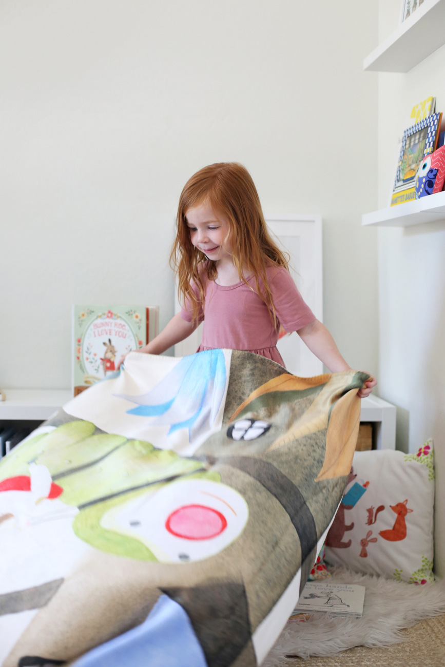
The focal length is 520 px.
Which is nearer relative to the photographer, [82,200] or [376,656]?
[376,656]

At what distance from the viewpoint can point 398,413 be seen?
170cm

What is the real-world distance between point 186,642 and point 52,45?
187 centimetres

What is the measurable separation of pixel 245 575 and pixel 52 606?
0.80 feet

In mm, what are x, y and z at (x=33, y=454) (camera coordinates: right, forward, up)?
(-347, 944, -221)

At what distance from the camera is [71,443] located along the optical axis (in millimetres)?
983

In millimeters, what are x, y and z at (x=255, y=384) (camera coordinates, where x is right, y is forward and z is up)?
(68, 1075, -105)

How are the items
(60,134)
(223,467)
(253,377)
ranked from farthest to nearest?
(60,134), (253,377), (223,467)

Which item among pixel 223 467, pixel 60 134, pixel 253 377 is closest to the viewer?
pixel 223 467

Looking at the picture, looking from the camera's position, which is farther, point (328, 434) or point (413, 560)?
point (413, 560)

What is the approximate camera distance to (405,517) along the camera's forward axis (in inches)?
55.2

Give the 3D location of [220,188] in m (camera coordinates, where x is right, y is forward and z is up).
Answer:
(0.00, 1.22, 0.34)

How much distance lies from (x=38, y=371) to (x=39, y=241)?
0.46 meters

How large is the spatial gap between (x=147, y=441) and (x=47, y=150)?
4.12ft

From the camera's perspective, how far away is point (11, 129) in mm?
1796

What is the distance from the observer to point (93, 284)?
185 centimetres

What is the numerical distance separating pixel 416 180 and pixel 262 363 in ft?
2.16

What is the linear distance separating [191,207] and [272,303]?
307mm

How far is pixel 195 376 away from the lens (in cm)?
112

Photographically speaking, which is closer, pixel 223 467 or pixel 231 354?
pixel 223 467

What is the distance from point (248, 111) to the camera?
6.00 feet

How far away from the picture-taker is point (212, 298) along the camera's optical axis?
1357 mm

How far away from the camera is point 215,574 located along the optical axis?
0.67 metres
